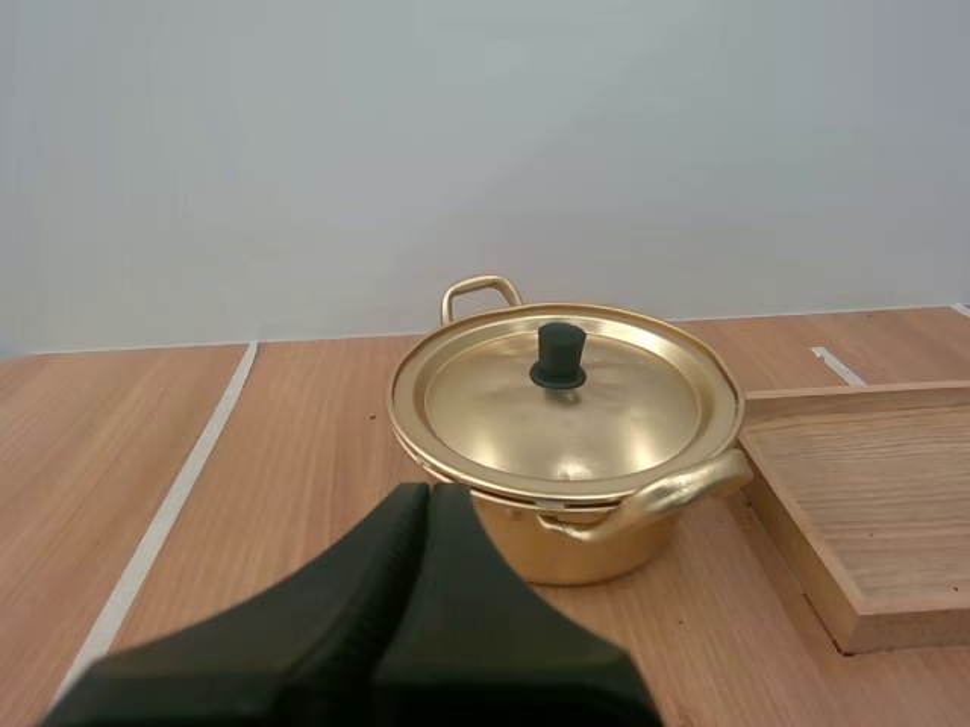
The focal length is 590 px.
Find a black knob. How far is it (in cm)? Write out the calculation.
Location: (560, 355)
Edge pixels: (557, 390), (559, 322)
Span in pixels = sqrt((559 - 557)**2 + (390 - 322)**2) = 68 px
Physical span ~ 3.2 cm
Distance from the camera = focal length * physical span / span in pixels = 590 * 3.2 / 68 = 27.8 cm
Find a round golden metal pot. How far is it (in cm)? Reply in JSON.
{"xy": [584, 555], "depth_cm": 25.1}
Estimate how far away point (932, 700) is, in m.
0.22
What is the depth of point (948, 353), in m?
0.45
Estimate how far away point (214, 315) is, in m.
0.47
